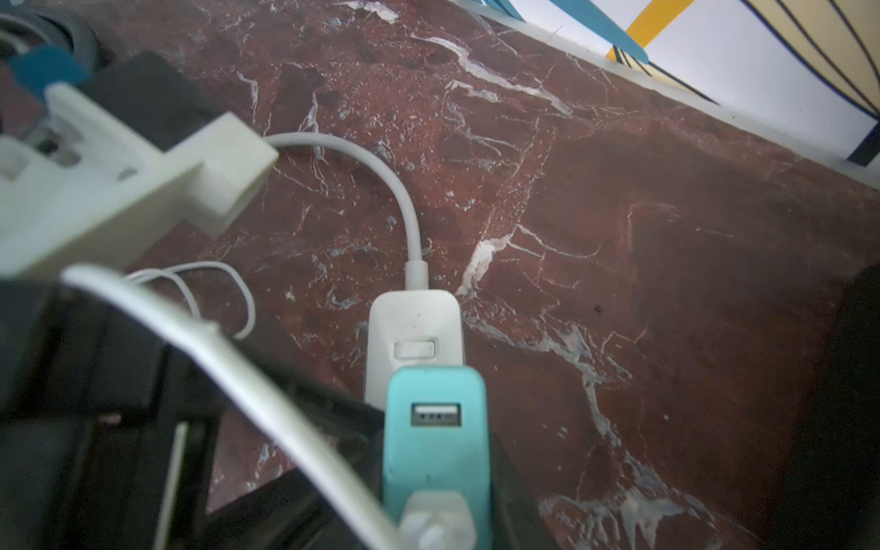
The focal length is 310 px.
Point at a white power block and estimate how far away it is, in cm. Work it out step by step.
Pixel: (417, 335)
Edges: (367, 350), (463, 350)
Span in the image = 463 − 367 = 96 px
True span ≈ 3.9 cm
Depth = focal length × true span ÷ span in the image = 310 × 3.9 ÷ 96 = 12.6 cm
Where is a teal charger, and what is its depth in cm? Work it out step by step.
Pixel: (435, 415)
Edges: (383, 459), (489, 457)
Span in the image = √((489 − 383)² + (459 − 457)²) = 106 px
True span ≈ 2.5 cm
Depth = focal length × true span ÷ span in the image = 310 × 2.5 ÷ 106 = 7.3 cm
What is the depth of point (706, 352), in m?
0.147
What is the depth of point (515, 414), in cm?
14.3
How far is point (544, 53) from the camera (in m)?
0.220
